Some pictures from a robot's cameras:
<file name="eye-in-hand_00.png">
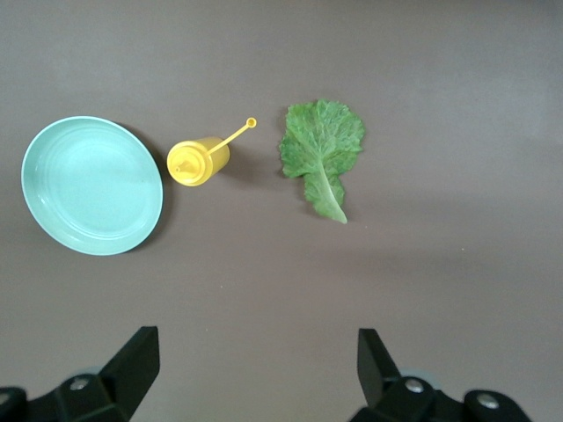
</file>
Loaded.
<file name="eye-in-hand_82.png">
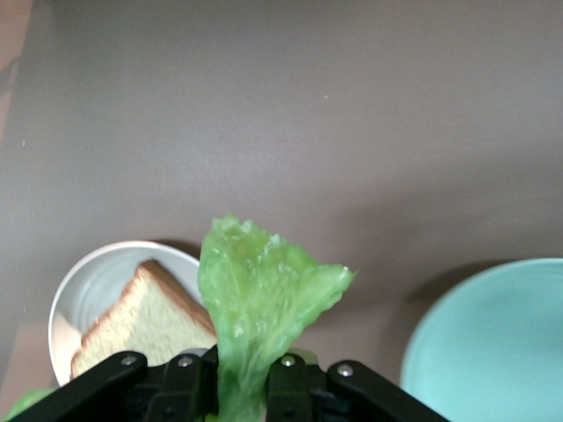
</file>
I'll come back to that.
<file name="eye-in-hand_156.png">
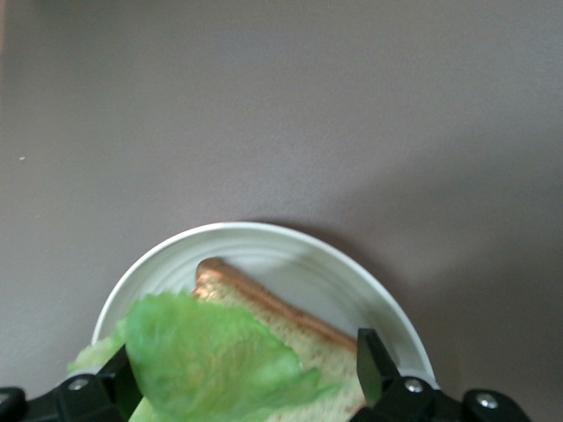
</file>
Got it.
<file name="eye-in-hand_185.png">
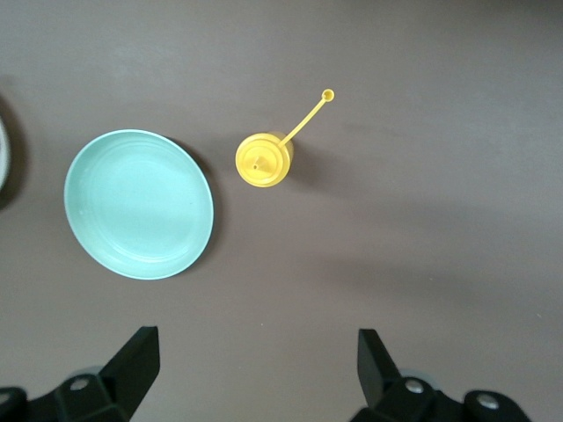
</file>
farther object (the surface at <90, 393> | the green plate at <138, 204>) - The green plate at <138, 204>
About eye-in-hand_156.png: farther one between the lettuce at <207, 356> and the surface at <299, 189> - The surface at <299, 189>
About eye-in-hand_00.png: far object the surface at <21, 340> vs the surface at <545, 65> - The surface at <21, 340>
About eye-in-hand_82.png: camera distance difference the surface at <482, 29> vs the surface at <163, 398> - 148 millimetres
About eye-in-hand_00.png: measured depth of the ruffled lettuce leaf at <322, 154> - 464 millimetres
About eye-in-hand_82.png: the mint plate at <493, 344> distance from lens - 252 millimetres
